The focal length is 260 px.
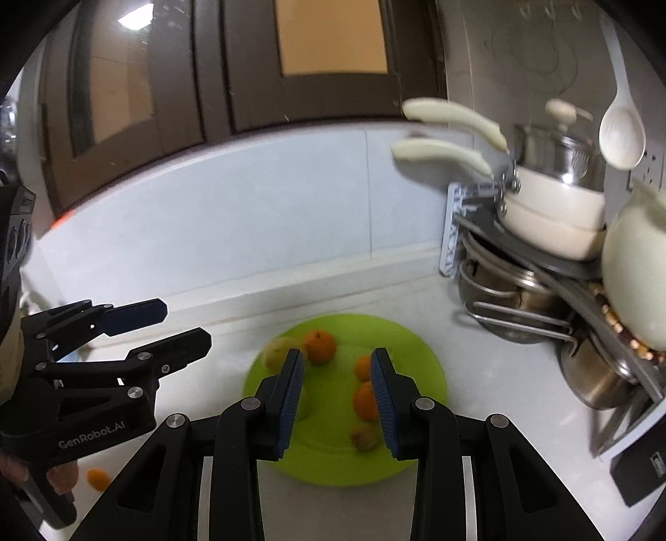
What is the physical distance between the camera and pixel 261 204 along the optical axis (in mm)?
315

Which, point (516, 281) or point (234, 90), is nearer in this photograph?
point (516, 281)

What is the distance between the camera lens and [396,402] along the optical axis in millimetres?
81

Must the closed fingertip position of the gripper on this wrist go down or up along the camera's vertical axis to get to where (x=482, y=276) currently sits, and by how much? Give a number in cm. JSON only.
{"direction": "up", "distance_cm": 5.0}

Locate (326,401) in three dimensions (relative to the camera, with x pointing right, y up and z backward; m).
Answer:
(-0.011, -0.125, -0.259)

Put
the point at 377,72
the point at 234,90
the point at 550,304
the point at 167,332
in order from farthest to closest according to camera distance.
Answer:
the point at 167,332, the point at 377,72, the point at 234,90, the point at 550,304

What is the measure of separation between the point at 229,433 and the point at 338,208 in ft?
1.056

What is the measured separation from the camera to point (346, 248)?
385mm

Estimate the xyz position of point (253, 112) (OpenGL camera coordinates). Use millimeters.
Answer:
(-120, 249, -292)

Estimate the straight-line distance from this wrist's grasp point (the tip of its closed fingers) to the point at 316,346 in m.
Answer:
0.159

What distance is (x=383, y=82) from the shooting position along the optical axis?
303mm

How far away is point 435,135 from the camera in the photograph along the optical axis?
309mm

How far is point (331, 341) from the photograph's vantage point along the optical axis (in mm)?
293

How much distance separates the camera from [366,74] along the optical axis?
0.291 m

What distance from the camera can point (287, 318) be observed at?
0.379m

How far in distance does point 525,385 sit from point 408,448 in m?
0.281

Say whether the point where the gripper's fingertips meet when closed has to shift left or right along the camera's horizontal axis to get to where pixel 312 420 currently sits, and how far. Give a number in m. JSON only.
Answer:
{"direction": "left", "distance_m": 0.027}

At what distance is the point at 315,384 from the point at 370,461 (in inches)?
4.40

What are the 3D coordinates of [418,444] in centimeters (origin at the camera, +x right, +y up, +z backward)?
(2.5, -4.8, -6.5)

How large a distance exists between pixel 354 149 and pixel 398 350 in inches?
10.29

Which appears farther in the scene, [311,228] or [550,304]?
[311,228]

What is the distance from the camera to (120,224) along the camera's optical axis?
0.263 metres

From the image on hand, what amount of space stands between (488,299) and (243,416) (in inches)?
11.56

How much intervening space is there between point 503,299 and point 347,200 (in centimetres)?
24.2

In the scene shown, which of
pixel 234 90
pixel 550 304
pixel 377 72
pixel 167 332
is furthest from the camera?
pixel 167 332

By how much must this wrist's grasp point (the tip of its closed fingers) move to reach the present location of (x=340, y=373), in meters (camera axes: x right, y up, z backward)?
(0.003, -0.065, -0.160)

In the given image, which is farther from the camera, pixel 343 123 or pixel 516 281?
pixel 343 123
